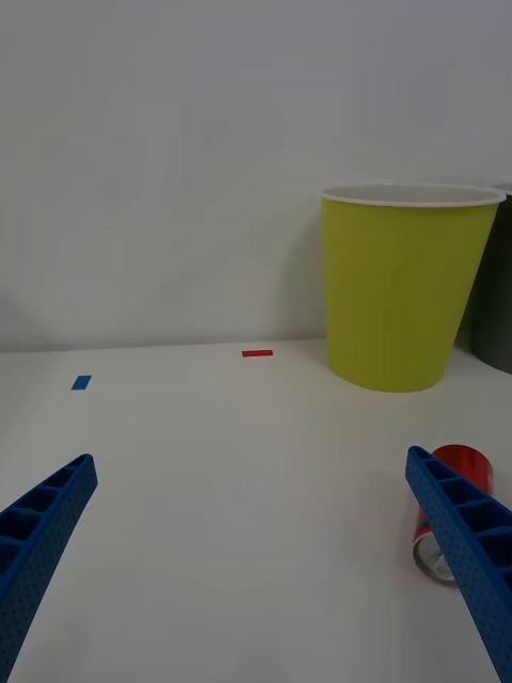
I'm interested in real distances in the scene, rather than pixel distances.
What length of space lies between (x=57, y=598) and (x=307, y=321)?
48.3 cm

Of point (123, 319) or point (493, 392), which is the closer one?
point (493, 392)

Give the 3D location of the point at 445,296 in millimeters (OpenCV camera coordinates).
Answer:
(209, -52, 456)

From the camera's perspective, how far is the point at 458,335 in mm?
660

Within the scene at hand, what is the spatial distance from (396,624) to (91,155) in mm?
582

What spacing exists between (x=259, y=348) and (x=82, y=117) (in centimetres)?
38.3

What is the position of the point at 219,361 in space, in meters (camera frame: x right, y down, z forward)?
(-0.051, 0.025, 0.605)

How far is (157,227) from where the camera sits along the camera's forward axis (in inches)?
22.79

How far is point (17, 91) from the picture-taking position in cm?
49.7

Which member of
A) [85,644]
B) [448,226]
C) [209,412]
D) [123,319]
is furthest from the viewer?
[123,319]

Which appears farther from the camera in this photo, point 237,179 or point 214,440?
point 237,179

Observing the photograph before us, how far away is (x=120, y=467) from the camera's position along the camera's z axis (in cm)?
40.9

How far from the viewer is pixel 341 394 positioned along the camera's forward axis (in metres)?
0.524

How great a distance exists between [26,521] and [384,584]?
0.868ft

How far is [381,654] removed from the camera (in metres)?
0.252

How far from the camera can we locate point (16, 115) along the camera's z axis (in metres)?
0.508

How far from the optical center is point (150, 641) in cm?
25.8

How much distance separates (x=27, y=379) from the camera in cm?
56.9

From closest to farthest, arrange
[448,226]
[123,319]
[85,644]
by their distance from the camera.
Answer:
[85,644] → [448,226] → [123,319]

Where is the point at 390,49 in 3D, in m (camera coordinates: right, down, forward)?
(0.166, -0.358, 0.505)

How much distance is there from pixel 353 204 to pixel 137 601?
0.396 meters

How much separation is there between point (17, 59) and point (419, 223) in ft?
1.613

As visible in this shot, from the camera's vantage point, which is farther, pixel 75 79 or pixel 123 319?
pixel 123 319
